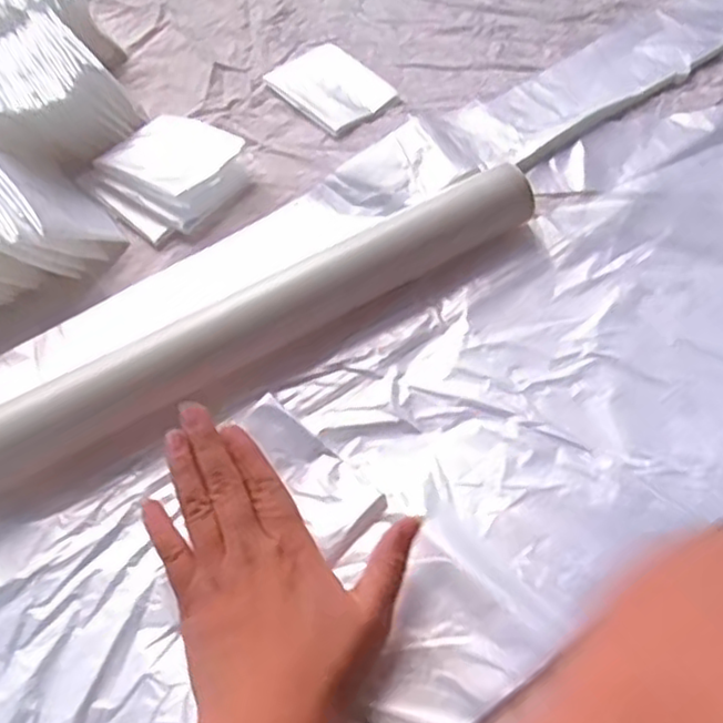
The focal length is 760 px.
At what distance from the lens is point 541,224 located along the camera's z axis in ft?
1.536

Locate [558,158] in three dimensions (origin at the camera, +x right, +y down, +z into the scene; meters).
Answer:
(0.133, -0.137, 0.509)

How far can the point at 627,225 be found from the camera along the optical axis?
46.1cm

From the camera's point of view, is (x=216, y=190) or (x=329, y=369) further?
(x=216, y=190)

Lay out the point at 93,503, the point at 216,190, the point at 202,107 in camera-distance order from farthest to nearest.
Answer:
the point at 202,107 > the point at 216,190 > the point at 93,503

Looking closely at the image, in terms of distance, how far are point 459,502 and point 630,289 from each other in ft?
0.548

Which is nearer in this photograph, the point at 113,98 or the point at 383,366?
the point at 383,366

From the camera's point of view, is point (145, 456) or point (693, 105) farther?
point (693, 105)

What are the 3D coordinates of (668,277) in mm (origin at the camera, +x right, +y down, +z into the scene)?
(181, -49, 445)

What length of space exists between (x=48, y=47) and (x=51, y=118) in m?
0.057

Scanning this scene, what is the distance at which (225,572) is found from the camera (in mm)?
336

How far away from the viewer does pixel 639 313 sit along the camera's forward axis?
1.423 ft

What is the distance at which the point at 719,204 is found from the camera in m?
0.469

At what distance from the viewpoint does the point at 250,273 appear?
463 millimetres

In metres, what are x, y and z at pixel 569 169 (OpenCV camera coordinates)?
(0.138, -0.128, 0.502)

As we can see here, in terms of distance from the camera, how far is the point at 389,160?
1.605 feet

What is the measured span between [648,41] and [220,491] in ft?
1.480

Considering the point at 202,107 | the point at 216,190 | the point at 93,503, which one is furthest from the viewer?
the point at 202,107

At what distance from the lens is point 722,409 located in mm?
404

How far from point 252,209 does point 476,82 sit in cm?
19.6

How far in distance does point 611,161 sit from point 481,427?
0.726 ft

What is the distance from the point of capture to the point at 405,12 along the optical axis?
60.5cm

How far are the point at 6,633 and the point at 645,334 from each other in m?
0.364
